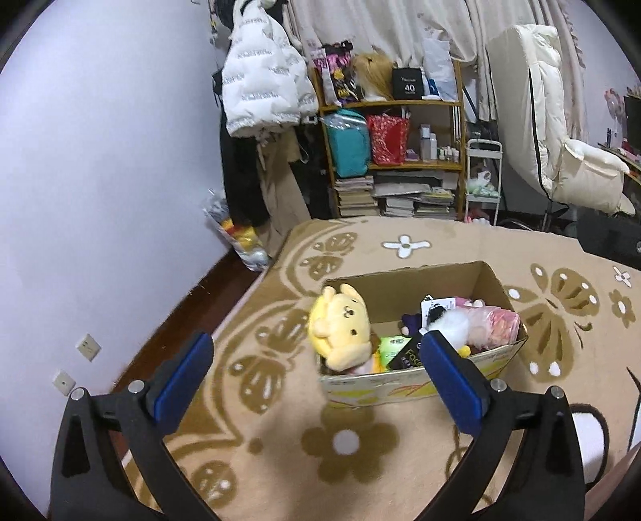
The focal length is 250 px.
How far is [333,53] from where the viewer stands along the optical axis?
808 millimetres

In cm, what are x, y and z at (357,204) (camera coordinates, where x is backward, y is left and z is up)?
(-125.6, -21.3, 29.7)

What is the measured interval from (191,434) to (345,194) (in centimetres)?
119.3

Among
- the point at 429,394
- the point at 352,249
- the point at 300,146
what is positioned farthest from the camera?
the point at 300,146

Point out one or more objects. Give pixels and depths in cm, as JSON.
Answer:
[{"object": "dark tissue pack", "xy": [407, 358], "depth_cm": 26.0}, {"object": "cardboard box", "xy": [490, 277], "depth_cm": 28.6}, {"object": "beige flower-pattern carpet", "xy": [352, 440], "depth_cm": 24.6}, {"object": "white fluffy penguin toy", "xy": [451, 323], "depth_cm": 25.0}, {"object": "wooden shelf", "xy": [427, 165], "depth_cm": 106.7}, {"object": "yellow plush dog", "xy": [339, 326], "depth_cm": 22.8}]

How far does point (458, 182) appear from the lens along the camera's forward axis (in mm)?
1085

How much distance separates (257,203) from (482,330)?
1088 millimetres

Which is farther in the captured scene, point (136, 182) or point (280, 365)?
point (136, 182)

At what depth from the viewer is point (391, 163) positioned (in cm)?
110.9

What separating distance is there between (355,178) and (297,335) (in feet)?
3.201

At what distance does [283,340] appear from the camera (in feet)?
1.313

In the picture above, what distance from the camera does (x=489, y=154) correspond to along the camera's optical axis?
0.874 metres

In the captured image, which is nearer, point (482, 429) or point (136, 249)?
point (482, 429)

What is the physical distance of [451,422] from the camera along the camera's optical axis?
0.232 m

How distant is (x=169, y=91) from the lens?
32.17 inches

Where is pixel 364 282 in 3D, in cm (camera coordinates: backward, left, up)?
(-33.2, -6.5, -2.9)

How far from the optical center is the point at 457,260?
0.474 metres

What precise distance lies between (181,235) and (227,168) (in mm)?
389
